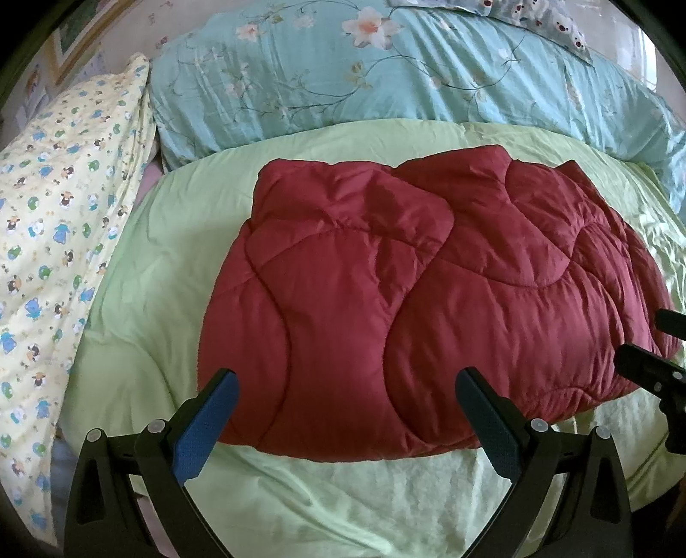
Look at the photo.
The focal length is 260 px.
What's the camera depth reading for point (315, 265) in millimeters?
roughly 197 mm
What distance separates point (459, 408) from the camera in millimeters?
roughly 131 mm
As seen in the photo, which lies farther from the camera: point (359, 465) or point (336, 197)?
point (336, 197)
